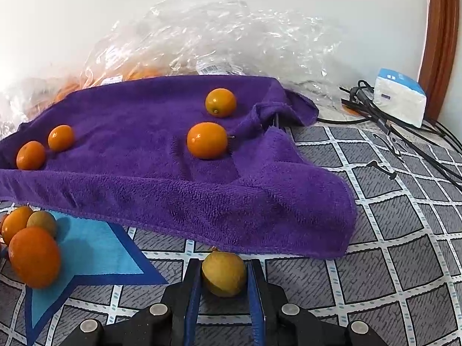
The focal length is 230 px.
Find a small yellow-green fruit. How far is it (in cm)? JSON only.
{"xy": [223, 274], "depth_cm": 10.6}
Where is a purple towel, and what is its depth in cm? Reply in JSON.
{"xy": [160, 185], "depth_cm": 12.4}
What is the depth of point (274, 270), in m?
0.125
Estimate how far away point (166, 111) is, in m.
0.257
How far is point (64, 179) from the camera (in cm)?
13.7
